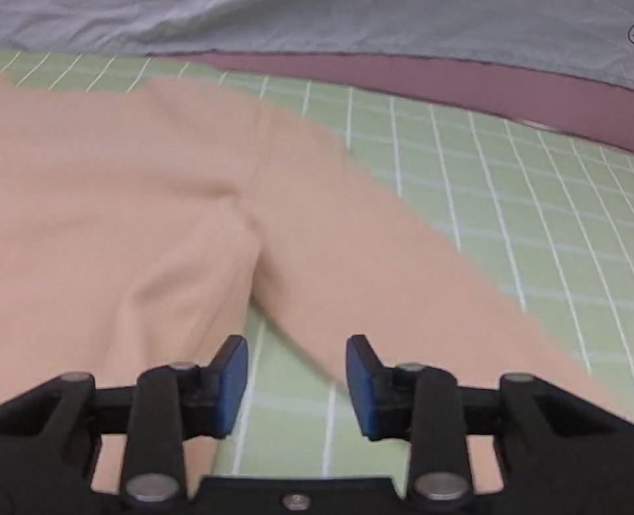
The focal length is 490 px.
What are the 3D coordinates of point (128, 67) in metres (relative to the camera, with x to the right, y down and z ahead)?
(-0.182, -0.182, 0.427)

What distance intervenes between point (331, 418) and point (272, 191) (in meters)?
0.168

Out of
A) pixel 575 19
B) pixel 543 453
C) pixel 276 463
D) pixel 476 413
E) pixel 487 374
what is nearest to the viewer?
pixel 543 453

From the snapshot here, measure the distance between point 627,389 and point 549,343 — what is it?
2.62 inches

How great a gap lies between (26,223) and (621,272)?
0.440 m

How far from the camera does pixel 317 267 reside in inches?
11.99

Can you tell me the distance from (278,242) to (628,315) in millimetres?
257

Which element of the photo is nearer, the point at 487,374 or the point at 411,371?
the point at 411,371

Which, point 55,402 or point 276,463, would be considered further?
point 276,463

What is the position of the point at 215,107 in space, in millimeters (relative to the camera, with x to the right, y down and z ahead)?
(-86, -127, 401)

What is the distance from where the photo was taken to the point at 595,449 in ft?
0.197

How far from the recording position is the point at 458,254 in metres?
0.327

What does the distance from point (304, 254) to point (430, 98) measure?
9.38 inches

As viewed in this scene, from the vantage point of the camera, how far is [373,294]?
297mm

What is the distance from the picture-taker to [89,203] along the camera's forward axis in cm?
31.3

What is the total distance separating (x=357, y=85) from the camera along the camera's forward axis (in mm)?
446

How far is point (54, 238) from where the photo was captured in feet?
0.949

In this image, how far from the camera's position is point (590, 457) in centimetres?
5.8

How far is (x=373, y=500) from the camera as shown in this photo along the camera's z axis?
56 mm

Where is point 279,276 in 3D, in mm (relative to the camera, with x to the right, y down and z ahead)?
(-22, 12, 297)

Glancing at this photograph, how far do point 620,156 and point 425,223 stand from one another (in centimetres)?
28.0

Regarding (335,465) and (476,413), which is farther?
(335,465)

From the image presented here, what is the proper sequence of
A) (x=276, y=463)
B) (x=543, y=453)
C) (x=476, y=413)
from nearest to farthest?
(x=543, y=453) → (x=476, y=413) → (x=276, y=463)
